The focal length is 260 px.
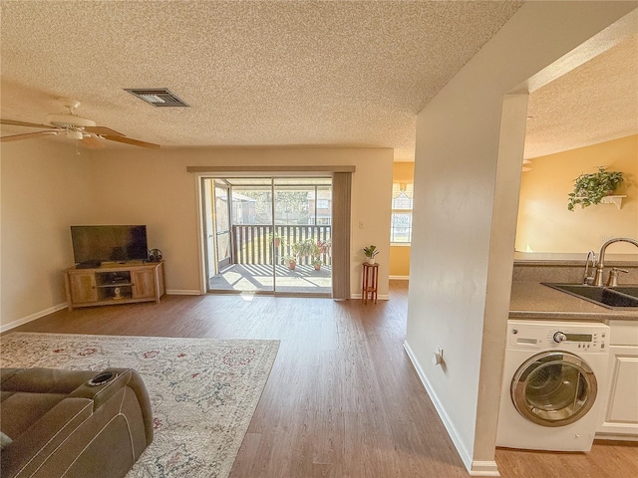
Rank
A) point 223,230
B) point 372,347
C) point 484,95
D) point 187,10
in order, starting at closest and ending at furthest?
point 187,10
point 484,95
point 372,347
point 223,230

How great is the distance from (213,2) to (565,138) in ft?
13.5

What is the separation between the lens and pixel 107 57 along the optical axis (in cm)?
155

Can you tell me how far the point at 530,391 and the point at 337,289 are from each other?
113 inches

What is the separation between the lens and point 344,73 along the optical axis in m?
1.73

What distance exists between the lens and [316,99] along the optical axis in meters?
2.16

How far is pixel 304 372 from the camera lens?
2.33 meters

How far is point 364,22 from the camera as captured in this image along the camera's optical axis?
49.3 inches

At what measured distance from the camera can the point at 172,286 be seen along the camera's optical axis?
4.40 meters

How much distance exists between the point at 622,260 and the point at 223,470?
10.8 feet

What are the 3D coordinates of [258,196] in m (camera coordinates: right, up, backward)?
(-1.09, 0.76, -4.63)

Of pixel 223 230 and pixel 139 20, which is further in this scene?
pixel 223 230

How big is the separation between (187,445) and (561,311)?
94.0 inches

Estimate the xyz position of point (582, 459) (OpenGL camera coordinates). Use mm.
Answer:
(1577, -1321, -1535)

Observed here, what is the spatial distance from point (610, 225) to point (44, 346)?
675 centimetres

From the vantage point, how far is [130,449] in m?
1.43

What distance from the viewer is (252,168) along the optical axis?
13.3 ft

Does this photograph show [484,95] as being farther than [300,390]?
No

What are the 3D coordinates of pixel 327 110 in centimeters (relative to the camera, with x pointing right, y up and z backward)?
(8, 121, -241)

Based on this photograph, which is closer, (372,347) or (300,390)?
(300,390)

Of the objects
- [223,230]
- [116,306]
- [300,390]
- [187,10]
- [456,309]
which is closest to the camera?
[187,10]

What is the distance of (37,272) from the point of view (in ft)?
11.2

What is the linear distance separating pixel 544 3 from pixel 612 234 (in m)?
3.68
